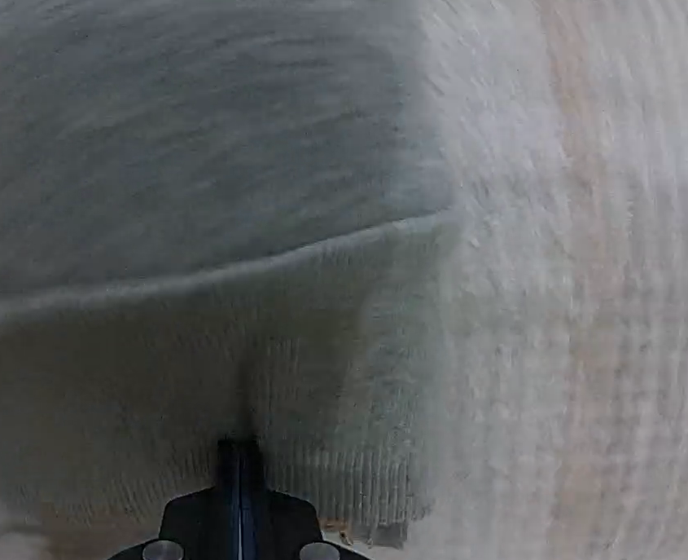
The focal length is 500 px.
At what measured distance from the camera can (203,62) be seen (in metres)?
0.101

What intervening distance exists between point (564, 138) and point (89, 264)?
124mm

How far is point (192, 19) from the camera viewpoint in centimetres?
9.8

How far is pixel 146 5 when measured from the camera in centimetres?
9.5

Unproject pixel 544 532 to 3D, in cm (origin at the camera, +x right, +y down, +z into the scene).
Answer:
(6.7, 7.5, 13.5)

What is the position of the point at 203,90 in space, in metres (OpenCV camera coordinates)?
(-0.029, -0.042, 0.102)

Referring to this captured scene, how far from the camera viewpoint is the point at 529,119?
124 mm

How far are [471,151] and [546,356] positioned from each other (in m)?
0.057

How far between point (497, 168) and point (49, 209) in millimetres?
109

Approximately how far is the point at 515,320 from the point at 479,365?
1.5 cm

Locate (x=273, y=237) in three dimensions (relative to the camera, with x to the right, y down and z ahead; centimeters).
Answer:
(-1.5, -0.9, 10.8)

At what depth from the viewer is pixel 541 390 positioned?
0.426ft

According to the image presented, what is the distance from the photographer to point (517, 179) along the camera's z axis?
12.4 centimetres

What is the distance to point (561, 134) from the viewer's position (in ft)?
0.407

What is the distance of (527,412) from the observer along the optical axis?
0.131m

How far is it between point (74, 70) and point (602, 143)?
0.442ft

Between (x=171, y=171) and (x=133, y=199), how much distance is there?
0.41 inches

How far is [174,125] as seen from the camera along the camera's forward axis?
10.2cm
